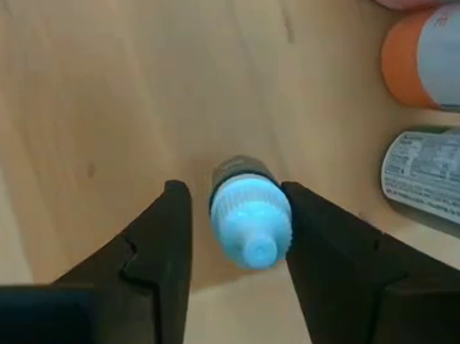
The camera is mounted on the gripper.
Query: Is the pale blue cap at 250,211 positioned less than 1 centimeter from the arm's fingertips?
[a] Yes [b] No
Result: b
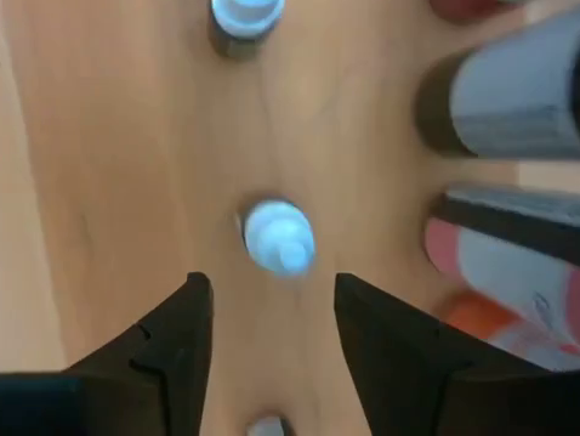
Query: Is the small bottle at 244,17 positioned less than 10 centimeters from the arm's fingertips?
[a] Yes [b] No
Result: a
